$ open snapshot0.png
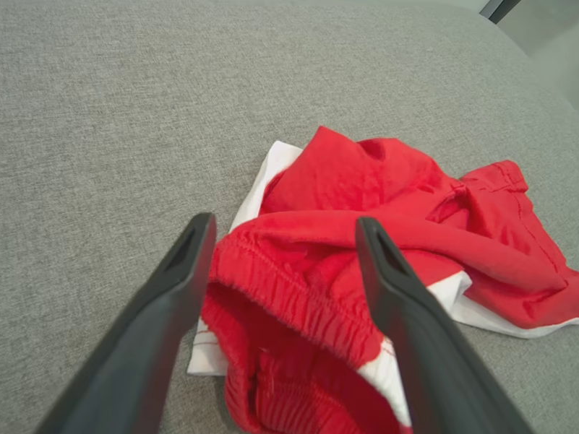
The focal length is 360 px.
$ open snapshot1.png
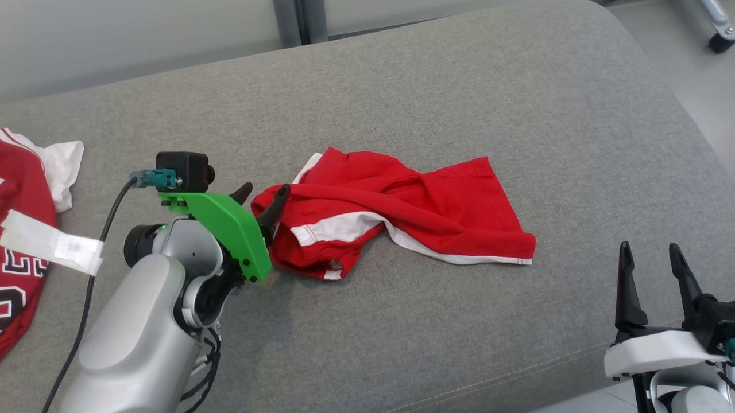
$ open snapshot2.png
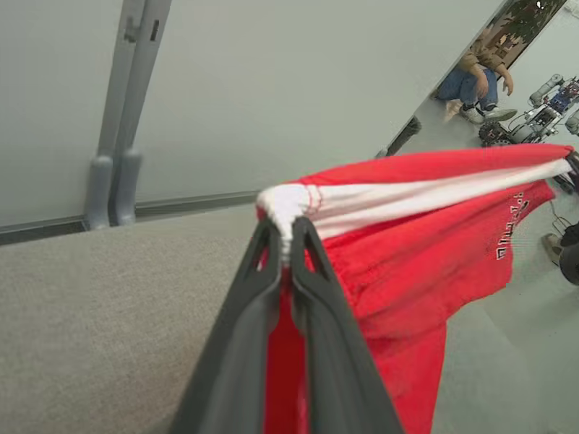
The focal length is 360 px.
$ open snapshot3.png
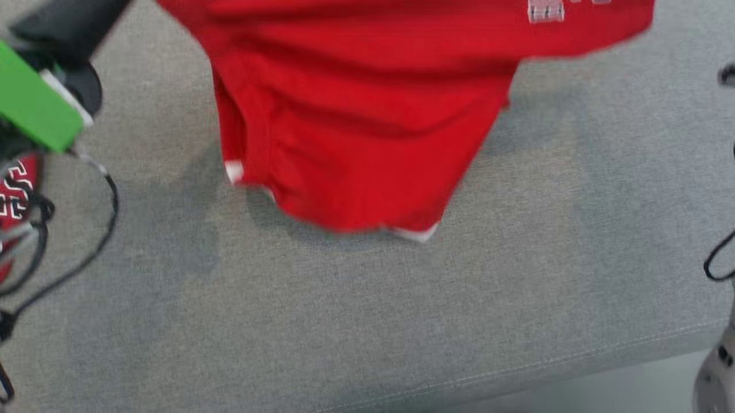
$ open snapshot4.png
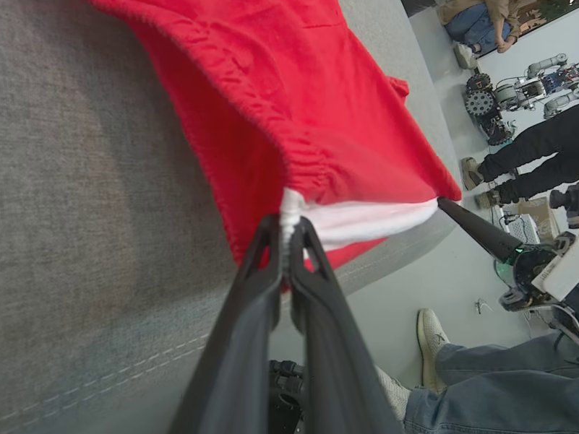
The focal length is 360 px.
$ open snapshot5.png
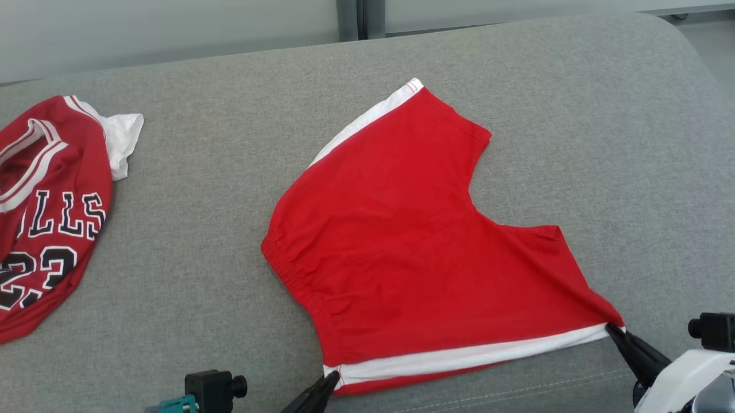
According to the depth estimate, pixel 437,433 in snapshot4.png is 68.8 cm from the camera.
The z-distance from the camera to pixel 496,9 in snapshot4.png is 282.8 cm.
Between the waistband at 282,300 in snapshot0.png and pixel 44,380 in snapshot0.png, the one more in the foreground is the waistband at 282,300 in snapshot0.png.
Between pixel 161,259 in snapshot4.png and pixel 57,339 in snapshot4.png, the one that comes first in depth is pixel 57,339 in snapshot4.png.
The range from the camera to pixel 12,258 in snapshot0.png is 14.4 cm.
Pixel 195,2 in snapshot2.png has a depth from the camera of 51.1 cm.
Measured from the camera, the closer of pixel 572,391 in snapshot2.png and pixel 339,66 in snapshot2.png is pixel 339,66 in snapshot2.png.
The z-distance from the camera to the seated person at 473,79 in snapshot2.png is 302.8 cm.
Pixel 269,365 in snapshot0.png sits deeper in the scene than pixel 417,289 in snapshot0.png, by 5.1 cm.
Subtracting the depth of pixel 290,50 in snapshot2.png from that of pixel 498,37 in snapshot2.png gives 284.2 cm.
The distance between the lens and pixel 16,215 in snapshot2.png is 59.5 cm.
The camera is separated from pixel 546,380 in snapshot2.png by 116.9 cm.
